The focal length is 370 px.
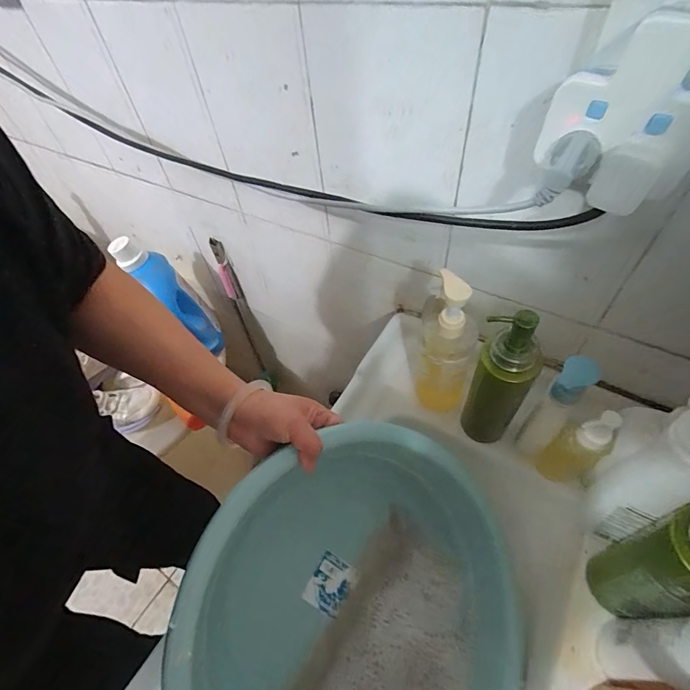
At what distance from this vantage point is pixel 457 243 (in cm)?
48.7

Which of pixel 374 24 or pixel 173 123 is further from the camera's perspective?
pixel 173 123

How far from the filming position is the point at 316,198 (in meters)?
0.463

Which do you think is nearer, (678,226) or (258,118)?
(678,226)

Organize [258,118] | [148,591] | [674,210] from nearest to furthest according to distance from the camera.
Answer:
[674,210] < [258,118] < [148,591]

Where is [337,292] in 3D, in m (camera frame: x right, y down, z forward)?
(-0.015, -0.104, 0.729)

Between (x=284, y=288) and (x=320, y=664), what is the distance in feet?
2.116

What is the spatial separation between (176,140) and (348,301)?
1.367ft

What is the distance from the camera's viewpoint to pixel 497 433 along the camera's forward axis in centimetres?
48.9

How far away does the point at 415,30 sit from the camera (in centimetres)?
34.8

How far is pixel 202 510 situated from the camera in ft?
2.079

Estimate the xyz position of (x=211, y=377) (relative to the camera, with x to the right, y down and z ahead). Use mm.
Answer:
(-133, 32, 372)

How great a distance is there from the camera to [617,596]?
14.34 inches

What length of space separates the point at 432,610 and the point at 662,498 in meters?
0.283

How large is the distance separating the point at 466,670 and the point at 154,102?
3.006 feet

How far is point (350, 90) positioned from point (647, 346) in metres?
0.462

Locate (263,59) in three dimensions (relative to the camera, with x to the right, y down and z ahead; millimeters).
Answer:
(-104, -361, 470)

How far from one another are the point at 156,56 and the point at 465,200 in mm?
508

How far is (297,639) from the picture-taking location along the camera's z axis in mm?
429

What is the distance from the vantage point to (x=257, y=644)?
408mm

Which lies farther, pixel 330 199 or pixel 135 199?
pixel 135 199

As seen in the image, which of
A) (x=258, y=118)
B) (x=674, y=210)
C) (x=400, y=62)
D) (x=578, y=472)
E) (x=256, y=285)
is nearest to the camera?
(x=674, y=210)

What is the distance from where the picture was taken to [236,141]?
1.932 ft
